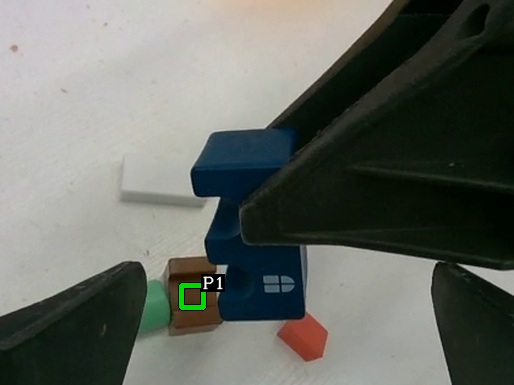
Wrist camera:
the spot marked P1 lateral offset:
left by 7 cm
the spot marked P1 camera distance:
30 cm
